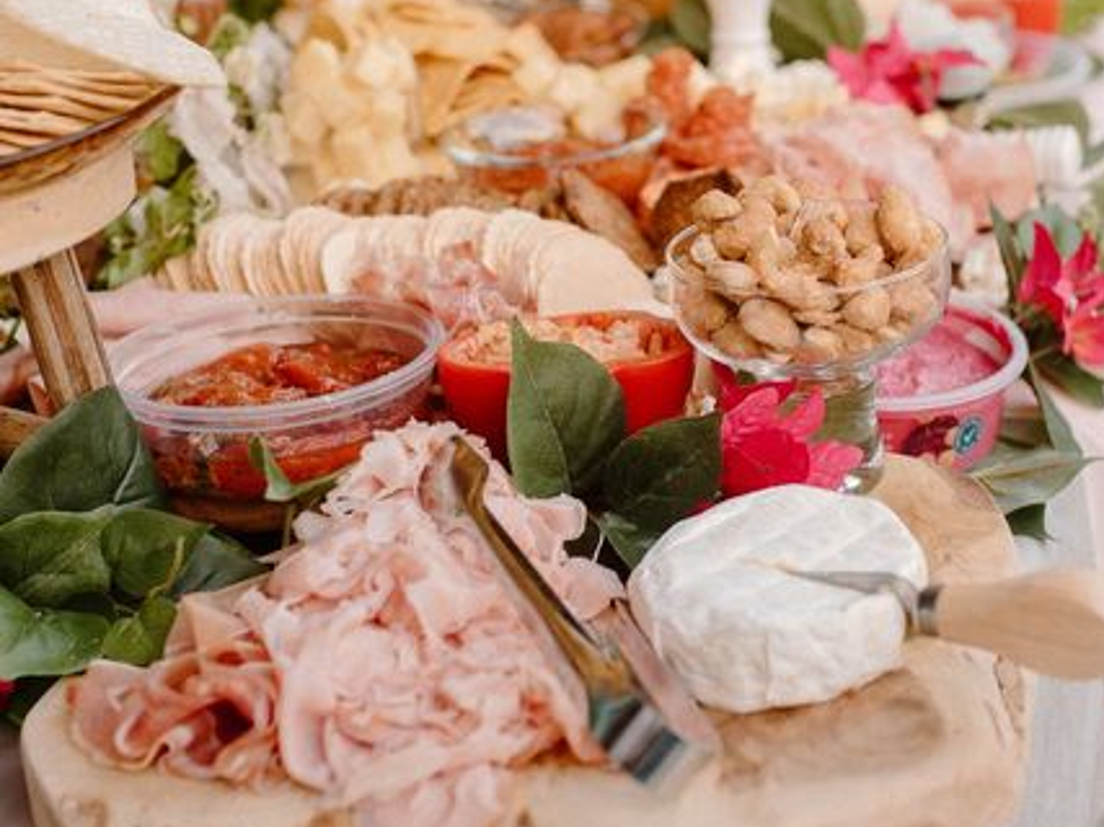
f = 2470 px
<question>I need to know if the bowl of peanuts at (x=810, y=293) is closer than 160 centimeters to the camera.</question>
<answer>Yes</answer>
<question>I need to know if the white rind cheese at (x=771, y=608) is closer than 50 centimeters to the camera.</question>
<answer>No</answer>
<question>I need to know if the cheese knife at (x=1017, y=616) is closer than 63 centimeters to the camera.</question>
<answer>No</answer>
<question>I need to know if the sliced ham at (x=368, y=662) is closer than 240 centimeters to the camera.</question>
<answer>Yes</answer>
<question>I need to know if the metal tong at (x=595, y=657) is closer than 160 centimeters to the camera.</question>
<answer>Yes</answer>
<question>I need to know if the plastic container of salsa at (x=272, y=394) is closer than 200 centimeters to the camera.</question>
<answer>Yes</answer>
